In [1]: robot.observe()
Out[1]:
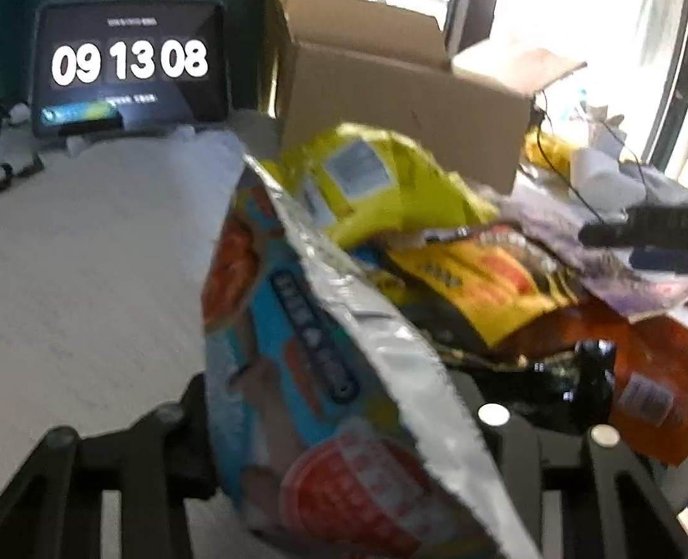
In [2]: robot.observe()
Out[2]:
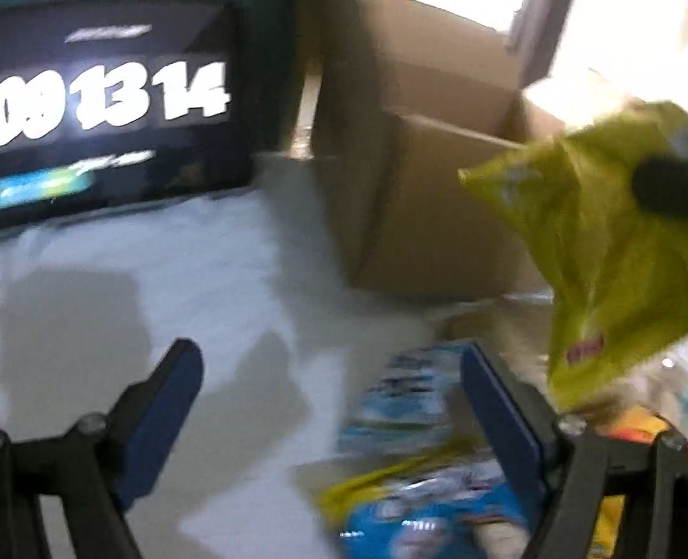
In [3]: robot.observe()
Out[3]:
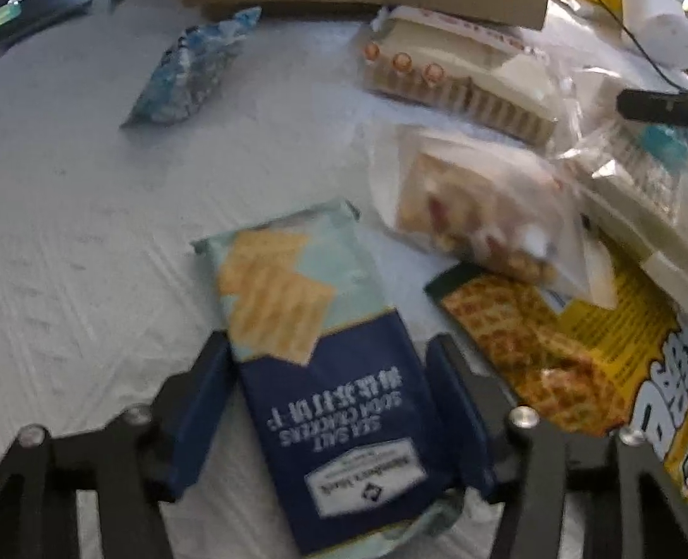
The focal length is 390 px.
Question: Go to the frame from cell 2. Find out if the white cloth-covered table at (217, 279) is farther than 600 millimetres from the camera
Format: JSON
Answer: {"value": false}

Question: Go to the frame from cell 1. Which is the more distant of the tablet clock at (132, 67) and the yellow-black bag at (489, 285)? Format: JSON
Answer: {"value": "tablet clock"}

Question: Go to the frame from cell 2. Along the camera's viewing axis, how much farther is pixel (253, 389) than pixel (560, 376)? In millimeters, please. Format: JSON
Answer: {"value_mm": 50}

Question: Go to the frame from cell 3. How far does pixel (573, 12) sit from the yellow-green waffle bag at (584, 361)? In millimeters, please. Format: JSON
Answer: {"value_mm": 402}

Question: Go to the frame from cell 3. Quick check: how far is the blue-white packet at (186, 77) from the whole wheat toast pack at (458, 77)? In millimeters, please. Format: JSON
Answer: {"value_mm": 133}

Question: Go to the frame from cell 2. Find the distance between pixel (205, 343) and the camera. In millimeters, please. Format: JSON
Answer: {"value_mm": 226}

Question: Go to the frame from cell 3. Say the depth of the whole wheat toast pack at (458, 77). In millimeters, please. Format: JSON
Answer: {"value_mm": 171}

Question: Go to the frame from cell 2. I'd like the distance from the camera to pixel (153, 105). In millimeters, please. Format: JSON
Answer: {"value_mm": 272}

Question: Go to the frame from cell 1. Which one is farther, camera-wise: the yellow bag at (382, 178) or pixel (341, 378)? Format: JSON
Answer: {"value": "yellow bag at (382, 178)"}

